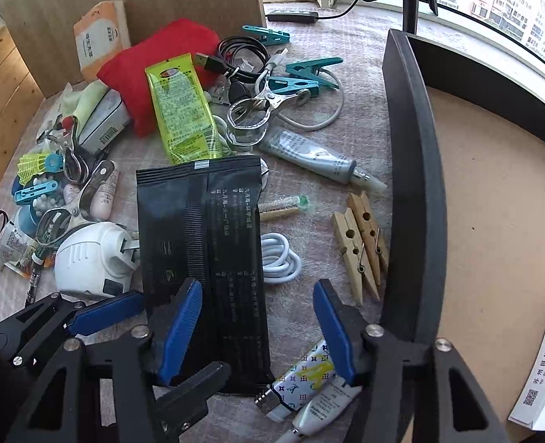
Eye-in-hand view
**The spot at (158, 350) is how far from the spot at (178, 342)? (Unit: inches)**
0.4 in.

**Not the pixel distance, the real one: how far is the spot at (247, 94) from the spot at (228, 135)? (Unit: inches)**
2.1 in.

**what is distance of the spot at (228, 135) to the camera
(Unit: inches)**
6.4 in.

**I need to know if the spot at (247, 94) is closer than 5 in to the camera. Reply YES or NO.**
NO.

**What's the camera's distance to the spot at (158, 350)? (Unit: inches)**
2.6 in.

